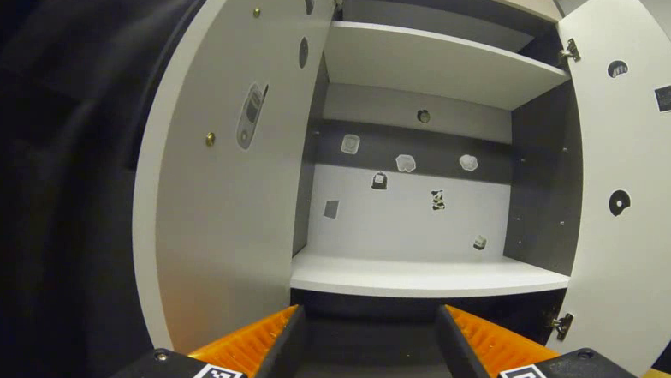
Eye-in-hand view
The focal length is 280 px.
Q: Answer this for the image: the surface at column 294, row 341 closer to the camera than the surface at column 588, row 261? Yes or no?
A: Yes
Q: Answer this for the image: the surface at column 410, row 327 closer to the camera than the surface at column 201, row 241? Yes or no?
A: No
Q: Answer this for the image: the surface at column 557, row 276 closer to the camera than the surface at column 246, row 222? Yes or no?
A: No
